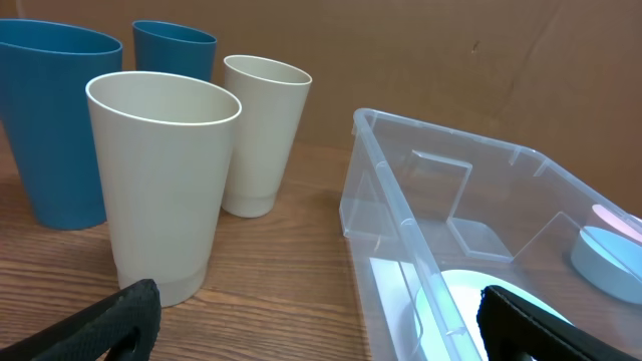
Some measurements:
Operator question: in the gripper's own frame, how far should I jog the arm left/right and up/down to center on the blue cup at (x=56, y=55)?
18.2 centimeters left; 5.3 centimeters up.

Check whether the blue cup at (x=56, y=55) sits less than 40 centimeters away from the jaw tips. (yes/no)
Yes.

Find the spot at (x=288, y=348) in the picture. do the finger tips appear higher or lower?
Higher.

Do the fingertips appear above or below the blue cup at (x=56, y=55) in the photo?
Below.

